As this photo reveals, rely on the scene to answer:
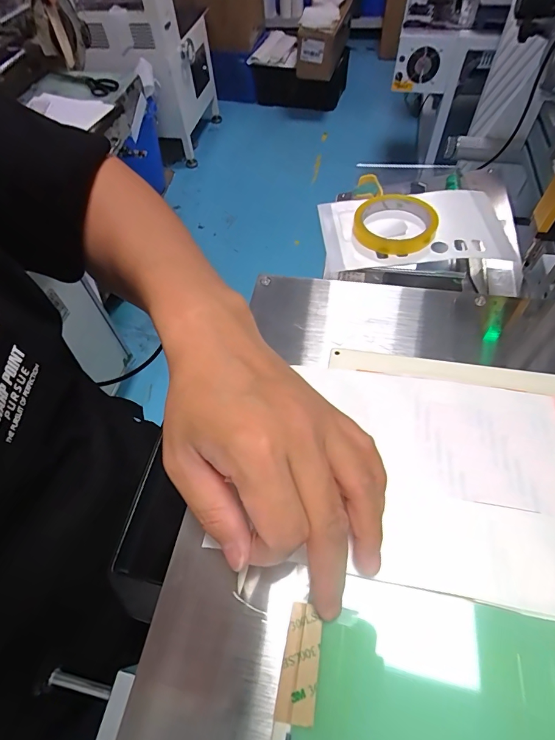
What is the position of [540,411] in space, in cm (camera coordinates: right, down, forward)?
(16.0, 2.5, 23.7)

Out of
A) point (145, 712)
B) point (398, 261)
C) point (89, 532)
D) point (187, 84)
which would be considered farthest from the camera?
point (187, 84)

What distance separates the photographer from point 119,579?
21.7cm

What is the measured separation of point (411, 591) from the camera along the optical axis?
194 millimetres

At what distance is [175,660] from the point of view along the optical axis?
209mm

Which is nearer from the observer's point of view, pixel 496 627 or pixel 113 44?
pixel 496 627

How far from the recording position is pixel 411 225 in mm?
470

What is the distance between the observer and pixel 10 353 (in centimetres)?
21.7

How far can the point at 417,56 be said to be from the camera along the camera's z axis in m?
1.63

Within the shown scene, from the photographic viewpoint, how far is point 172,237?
0.884 ft

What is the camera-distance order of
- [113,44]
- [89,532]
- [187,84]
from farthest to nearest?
1. [187,84]
2. [113,44]
3. [89,532]

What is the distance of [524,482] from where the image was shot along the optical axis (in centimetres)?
21.6

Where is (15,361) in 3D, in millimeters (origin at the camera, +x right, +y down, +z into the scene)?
(-150, -5, 219)

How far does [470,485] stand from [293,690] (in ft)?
0.45

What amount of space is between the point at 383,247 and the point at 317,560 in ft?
1.21

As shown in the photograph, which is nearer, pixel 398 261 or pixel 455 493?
pixel 455 493

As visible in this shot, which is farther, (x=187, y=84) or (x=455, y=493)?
(x=187, y=84)

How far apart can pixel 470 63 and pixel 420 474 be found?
6.809 ft

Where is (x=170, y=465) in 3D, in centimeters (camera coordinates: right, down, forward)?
(-5.2, 4.7, 18.8)

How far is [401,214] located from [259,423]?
42.0 cm

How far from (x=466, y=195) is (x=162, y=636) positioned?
0.57m

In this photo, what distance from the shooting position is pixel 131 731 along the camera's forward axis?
194mm

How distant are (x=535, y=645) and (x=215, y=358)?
0.644 feet
